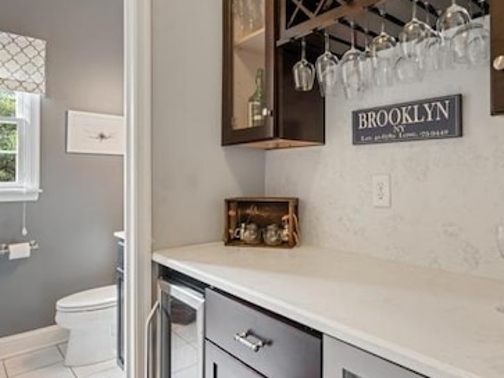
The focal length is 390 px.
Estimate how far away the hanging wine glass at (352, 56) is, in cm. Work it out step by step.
Opposite edges: (350, 21), (355, 96)
Physical size ~ 25.8 cm
Size in pixels = sqrt((355 - 350)**2 + (96 - 21)**2) = 75 px
Distance = focal length * physical size / size in pixels = 390 * 25.8 / 75 = 134.2 cm
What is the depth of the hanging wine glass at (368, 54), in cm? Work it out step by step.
Opposite edges: (366, 26), (368, 89)
Physical size ~ 21.4 cm
Size in pixels = sqrt((368 - 366)**2 + (89 - 26)**2) = 63 px
Distance = focal length * physical size / size in pixels = 390 * 21.4 / 63 = 132.5 cm
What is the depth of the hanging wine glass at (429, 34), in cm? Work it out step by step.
Opposite edges: (419, 2), (426, 70)
Physical size ~ 20.5 cm
Size in pixels = sqrt((426 - 419)**2 + (70 - 2)**2) = 68 px
Distance = focal length * physical size / size in pixels = 390 * 20.5 / 68 = 117.6 cm
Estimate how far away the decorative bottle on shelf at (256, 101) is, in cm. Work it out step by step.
Opposite edges: (256, 69), (256, 126)
Physical size ~ 25.3 cm
Size in pixels = 126 - 69 = 57 px
Distance = focal length * physical size / size in pixels = 390 * 25.3 / 57 = 173.1 cm
